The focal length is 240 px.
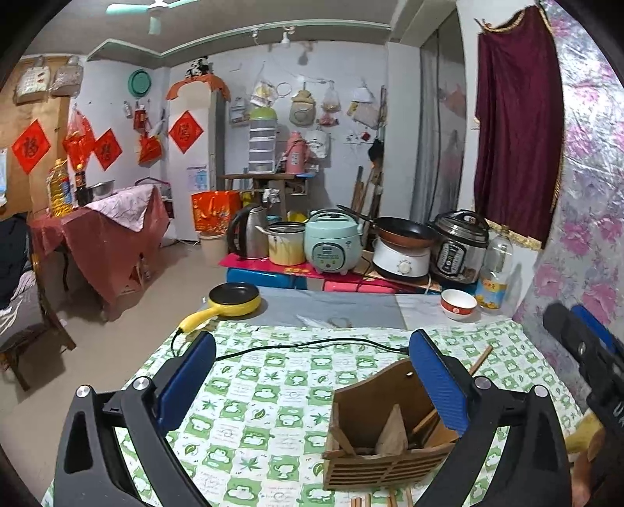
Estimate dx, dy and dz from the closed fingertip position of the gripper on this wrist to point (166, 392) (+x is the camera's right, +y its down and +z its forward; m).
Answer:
(-0.050, 0.009, -0.068)

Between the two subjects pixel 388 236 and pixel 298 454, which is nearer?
pixel 298 454

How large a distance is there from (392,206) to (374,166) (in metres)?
0.423

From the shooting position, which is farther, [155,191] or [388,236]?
[155,191]

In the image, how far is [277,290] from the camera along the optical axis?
0.785 metres

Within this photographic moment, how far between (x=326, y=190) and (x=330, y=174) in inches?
6.51

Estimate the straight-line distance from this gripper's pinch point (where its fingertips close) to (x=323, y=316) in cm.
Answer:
53.2

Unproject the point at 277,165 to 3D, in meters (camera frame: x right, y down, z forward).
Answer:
(-0.311, -0.881, 1.965)

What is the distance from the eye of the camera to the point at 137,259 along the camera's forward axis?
1383 mm

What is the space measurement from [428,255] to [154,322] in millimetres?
1513

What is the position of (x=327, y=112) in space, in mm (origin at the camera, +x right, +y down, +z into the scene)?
(135, -1466, 1951)

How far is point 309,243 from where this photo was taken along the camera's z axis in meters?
0.865

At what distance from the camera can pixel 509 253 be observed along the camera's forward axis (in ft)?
1.927

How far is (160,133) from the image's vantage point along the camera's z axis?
202.5cm

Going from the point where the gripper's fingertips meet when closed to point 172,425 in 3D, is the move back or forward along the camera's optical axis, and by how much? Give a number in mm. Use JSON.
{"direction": "back", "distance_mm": 71}

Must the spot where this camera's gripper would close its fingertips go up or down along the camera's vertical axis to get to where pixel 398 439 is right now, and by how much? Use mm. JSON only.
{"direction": "down", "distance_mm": 139}

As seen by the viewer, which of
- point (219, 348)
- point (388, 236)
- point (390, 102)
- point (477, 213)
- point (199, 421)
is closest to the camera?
point (199, 421)

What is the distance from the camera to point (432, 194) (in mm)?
1783

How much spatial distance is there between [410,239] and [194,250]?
2157 millimetres

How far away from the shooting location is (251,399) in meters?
0.359

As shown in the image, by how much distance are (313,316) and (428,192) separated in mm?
1897

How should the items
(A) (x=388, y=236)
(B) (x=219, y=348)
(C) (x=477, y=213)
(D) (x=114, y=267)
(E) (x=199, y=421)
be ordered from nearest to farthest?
(E) (x=199, y=421) → (B) (x=219, y=348) → (A) (x=388, y=236) → (C) (x=477, y=213) → (D) (x=114, y=267)

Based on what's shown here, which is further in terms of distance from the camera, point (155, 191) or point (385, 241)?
point (155, 191)

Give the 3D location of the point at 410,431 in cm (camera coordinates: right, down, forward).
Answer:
(12.4, 21.1, 23.4)

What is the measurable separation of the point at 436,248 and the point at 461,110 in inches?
75.36

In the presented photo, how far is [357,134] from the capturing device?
201.7 centimetres

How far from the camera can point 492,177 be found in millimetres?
765
